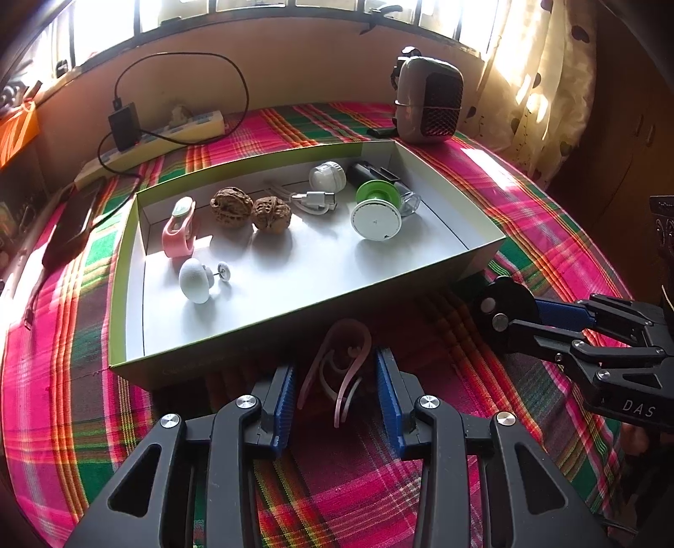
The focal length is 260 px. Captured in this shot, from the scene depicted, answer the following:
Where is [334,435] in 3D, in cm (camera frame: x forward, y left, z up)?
(10.7, 0.1, -7.0)

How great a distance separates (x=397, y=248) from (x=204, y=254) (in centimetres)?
13.6

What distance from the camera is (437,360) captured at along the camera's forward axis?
13.4 centimetres

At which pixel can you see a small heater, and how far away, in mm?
(430, 101), 258 mm

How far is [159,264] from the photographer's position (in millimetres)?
154

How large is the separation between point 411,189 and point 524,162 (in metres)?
0.698

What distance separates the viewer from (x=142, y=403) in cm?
10.1

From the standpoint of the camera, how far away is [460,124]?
597 mm

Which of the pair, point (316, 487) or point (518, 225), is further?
point (518, 225)

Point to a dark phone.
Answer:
(70, 224)

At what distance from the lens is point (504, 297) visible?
13.2 cm

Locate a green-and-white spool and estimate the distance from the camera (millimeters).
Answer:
[375,211], 162 millimeters

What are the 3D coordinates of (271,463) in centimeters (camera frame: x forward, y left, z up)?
(9.6, 3.0, -8.1)

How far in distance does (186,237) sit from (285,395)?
12.9 centimetres

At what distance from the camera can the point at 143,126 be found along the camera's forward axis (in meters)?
0.302

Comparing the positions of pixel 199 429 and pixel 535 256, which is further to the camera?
pixel 535 256

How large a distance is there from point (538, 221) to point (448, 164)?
139mm

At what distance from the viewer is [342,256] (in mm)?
172

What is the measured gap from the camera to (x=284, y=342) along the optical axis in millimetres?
122

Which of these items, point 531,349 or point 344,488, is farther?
point 531,349
